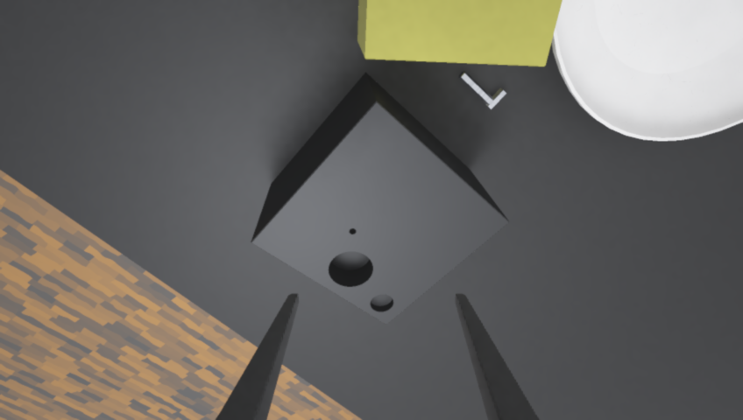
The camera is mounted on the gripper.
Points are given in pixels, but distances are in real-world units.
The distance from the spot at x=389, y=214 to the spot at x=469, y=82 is 110 mm.
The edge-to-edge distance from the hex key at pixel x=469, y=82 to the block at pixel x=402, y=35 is 14 mm.
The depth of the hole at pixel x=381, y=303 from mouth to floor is 5 mm.
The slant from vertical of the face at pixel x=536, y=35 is 90°.
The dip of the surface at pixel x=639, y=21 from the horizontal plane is 0°.
